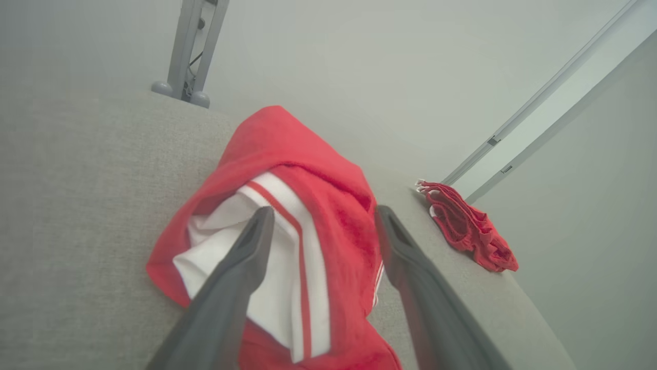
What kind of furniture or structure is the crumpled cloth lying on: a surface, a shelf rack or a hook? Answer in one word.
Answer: Surface
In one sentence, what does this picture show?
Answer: A gripper's two dark fingers are over a crumpled red and white garment on a grey surface, with a smaller red bundle of cloth further back.
What's the camera depth reading for point <480, 125>?
Answer: 90.3 centimeters
How far back from the lens is the garment located at <324, 169>?
Answer: 13.5 centimeters
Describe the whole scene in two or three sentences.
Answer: A red piece of clothing with white parts and a red stripe lies crumpled on a grey, fabric-like surface, between two blurry gripper fingers. A smaller red bundle of cloth lies off to the right. Behind them are a plain pale wall, a metal frame at the top left and a light-coloured strip running diagonally on the right.
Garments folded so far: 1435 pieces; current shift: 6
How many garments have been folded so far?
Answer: So far, 1435 pieces have been folded.
How far is point <544, 47> from where the picture was taken?
Answer: 72.5 centimeters
